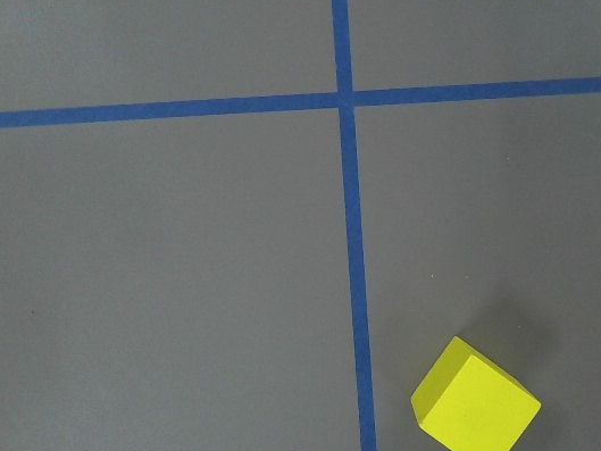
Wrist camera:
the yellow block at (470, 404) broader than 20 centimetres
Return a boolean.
False
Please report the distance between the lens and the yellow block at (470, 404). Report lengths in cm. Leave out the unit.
28.9
